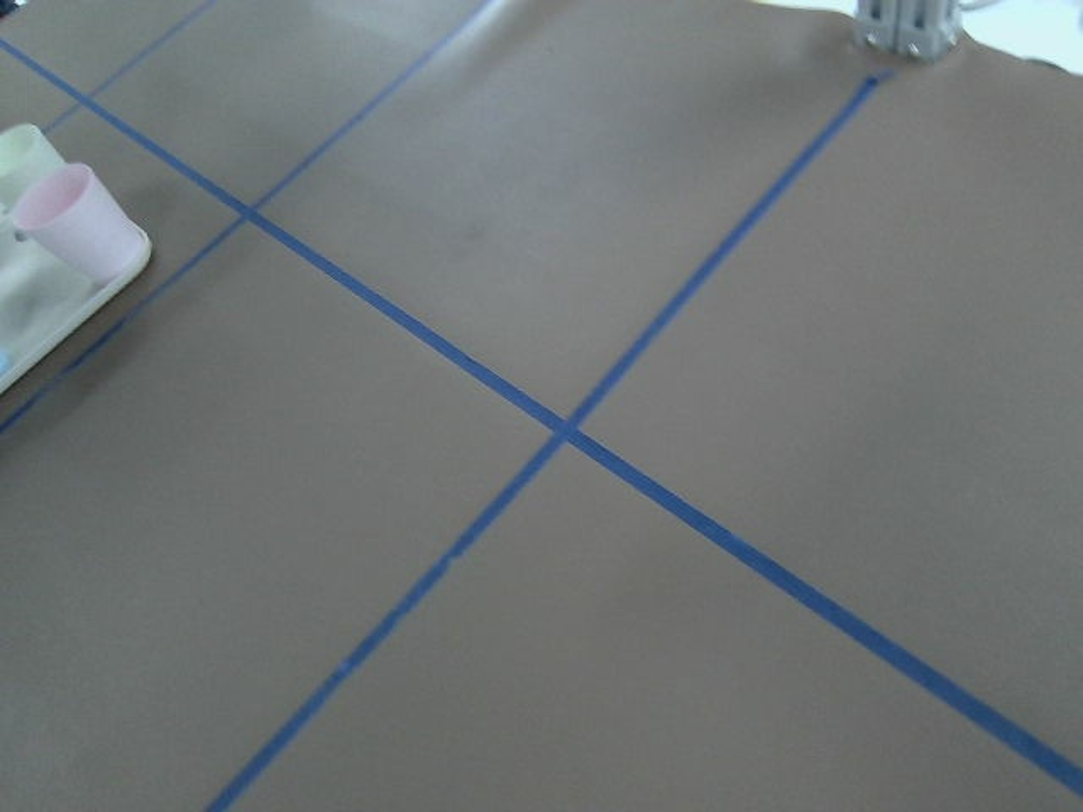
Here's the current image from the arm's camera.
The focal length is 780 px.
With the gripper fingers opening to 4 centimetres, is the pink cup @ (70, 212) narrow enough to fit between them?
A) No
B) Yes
A) No
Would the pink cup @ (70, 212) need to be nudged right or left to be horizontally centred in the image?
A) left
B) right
B) right
